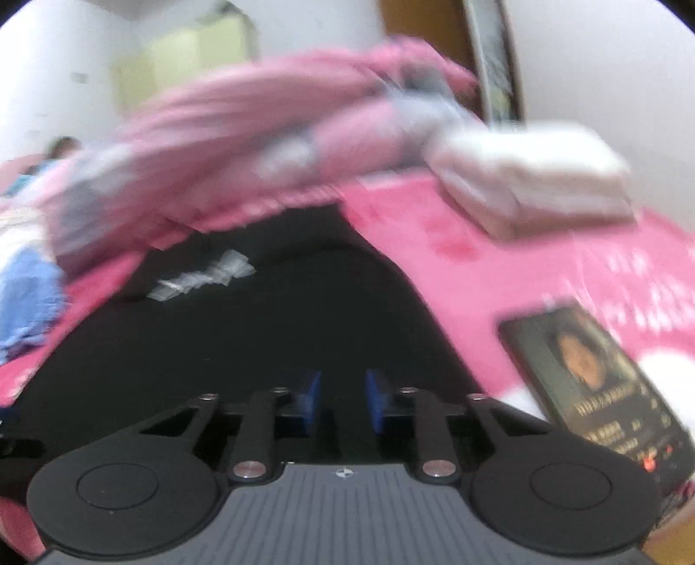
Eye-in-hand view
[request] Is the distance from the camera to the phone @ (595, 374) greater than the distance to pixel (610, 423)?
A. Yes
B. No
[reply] A. Yes
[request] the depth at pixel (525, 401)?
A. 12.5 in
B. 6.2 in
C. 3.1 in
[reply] B. 6.2 in
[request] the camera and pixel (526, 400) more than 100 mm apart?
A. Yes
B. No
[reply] A. Yes
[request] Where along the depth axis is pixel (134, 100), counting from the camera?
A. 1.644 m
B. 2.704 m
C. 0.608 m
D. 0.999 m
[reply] A. 1.644 m
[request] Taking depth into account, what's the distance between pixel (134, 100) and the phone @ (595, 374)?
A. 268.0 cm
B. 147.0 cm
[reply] A. 268.0 cm
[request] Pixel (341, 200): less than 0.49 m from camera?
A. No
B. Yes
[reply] A. No
